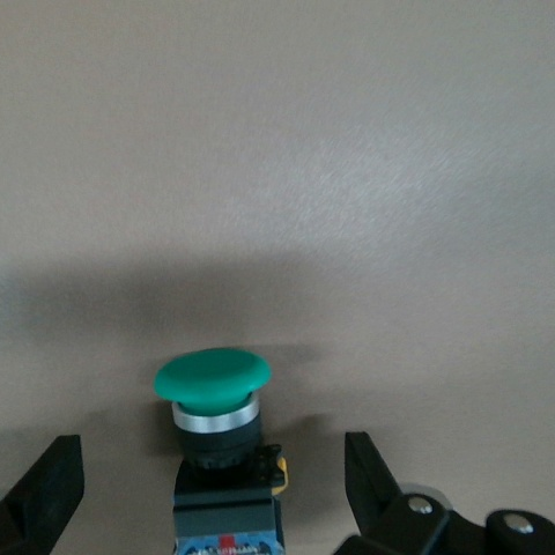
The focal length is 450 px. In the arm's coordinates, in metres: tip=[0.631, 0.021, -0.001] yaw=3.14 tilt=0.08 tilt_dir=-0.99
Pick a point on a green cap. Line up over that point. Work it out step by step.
Green cap: at (211, 382)
Where the gripper would land: (213, 442)
Error right in the image ≈ 0.001 m
Error up in the image ≈ 0.027 m
Image right, in the arm's axes = (cos(yaw), sin(yaw)) = (cos(3.14), sin(3.14)) = (-1.000, 0.002)
Image up, in the arm's axes = (-sin(yaw), cos(yaw)) = (-0.002, -1.000)
Move = error right × image right + error up × image up = 0.001 × (-1.000, 0.002) + 0.027 × (-0.002, -1.000) = (-0.001, -0.027) m
Goal = tip + move = (0.631, 0.021) + (-0.001, -0.027) = (0.630, -0.006) m
Length of the move = √((-0.001)² + (-0.027)²) = 0.027 m
Lined up before the move (within 0.02 m)? 0.027 ≥ 0.02, so no
